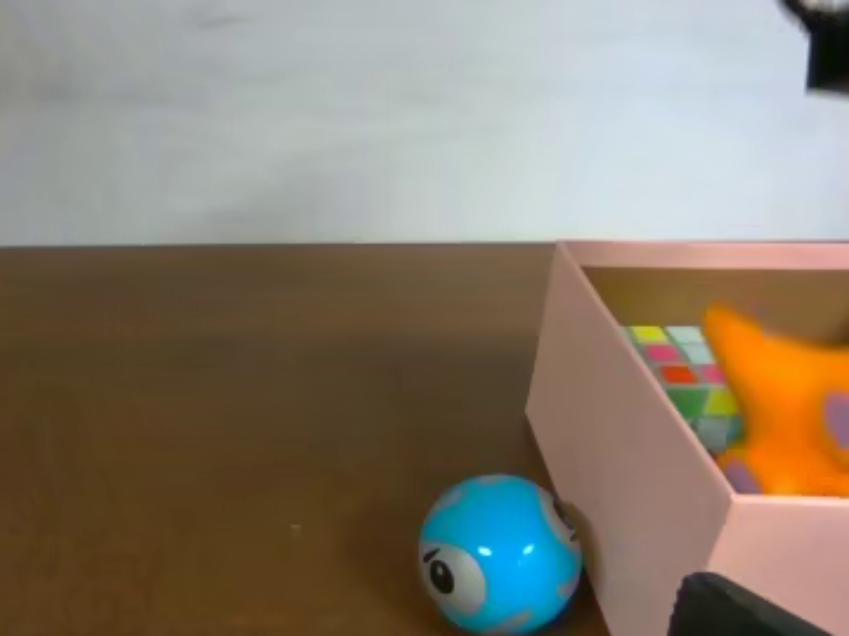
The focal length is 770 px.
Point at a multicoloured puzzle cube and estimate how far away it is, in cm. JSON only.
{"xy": [675, 353], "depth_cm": 36.8}
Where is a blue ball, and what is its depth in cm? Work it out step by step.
Pixel: (502, 556)
Opposite edges: (419, 555), (580, 555)
Span in pixels = 580 - 419 = 161 px
Real span: about 5.8 cm
Distance = focal length * real span / span in pixels = 770 * 5.8 / 161 = 27.7 cm
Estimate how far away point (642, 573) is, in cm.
27.6
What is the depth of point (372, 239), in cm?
62.2
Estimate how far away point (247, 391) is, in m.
0.438
